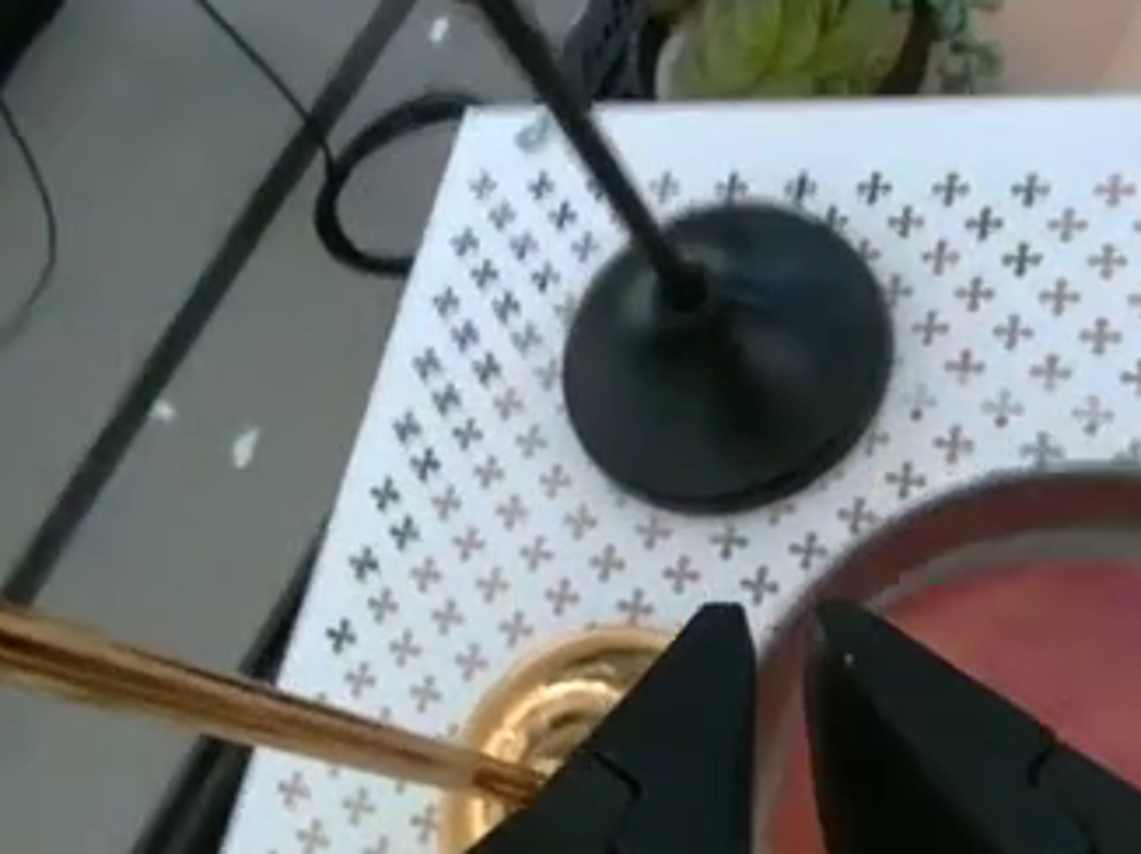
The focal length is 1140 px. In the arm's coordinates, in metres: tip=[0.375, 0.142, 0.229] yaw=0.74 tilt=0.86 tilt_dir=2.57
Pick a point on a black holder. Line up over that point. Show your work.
Black holder: pixel (729, 358)
Spot straight below the gripper: (883, 805)
Error right in the image ≈ -0.019 m
Error up in the image ≈ 0.081 m
Image right, in the arm's axes = (cos(yaw), sin(yaw)) = (cos(0.74), sin(0.74)) = (0.738, 0.674)
Image up, in the arm's axes = (-sin(yaw), cos(yaw)) = (-0.674, 0.738)
Move = error right × image right + error up × image up = -0.019 × (0.738, 0.674) + 0.081 × (-0.674, 0.738) = (-0.069, 0.047) m
Target = tip + move = (0.375, 0.142) + (-0.069, 0.047) = (0.306, 0.189) m
Length of the move = √((-0.069)² + 0.047²) = 0.083 m
Lined up already (within 0.02 m)? 0.083 ≥ 0.02, so no
